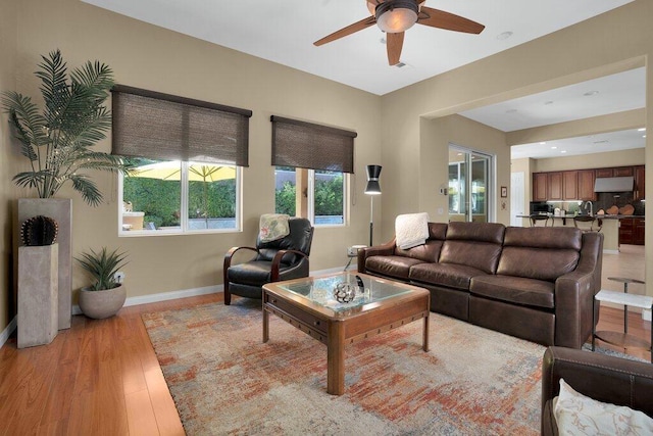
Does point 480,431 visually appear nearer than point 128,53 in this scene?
Yes

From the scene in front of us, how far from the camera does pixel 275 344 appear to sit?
264cm

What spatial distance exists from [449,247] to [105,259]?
3.88m

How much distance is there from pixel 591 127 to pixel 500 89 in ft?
12.4

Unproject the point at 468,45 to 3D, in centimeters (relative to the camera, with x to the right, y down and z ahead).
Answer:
(184, -223, 413)

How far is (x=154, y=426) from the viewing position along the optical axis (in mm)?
1686

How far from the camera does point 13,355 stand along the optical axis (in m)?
2.39

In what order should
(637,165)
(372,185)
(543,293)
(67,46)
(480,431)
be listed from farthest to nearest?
(637,165), (372,185), (67,46), (543,293), (480,431)

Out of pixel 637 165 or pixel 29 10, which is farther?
pixel 637 165

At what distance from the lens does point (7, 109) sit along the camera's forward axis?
265cm

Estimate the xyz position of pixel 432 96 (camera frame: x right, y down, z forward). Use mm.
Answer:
(1689, -1942, 5113)

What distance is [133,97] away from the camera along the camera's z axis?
357cm

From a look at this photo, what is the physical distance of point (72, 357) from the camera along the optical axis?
2402mm

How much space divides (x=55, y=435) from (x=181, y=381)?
641mm

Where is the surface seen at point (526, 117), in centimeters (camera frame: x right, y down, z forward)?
(410, -205, 654)

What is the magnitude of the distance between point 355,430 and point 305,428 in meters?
0.26

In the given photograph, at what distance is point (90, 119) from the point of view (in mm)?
2863

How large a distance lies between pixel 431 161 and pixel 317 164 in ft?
6.59

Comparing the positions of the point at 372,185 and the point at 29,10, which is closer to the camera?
the point at 29,10

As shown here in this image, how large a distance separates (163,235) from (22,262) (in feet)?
4.64

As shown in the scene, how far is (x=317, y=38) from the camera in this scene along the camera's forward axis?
13.2ft

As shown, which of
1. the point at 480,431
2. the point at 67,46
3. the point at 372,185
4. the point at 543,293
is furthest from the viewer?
the point at 372,185

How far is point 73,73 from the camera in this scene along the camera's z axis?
10.7 feet
